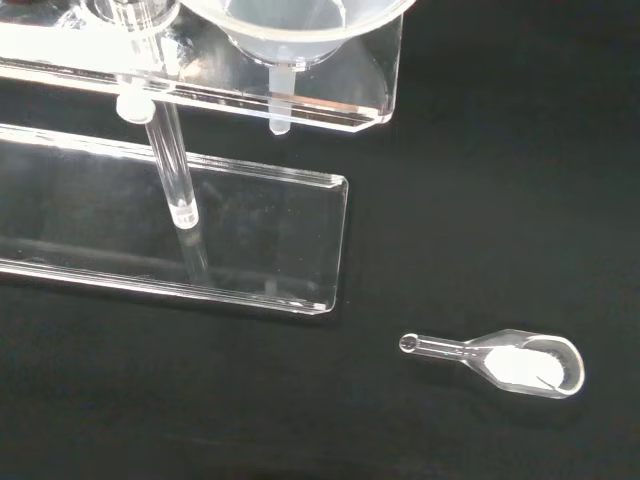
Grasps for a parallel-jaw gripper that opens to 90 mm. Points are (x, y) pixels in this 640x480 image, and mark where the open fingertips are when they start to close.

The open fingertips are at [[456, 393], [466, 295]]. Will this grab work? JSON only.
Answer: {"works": false, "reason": "slips"}

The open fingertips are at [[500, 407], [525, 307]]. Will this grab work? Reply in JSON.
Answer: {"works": true}

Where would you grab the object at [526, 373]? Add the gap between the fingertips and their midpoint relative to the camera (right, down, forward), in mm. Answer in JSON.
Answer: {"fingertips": [[508, 408], [532, 311]], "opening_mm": 64, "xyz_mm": [118, 70, 367]}

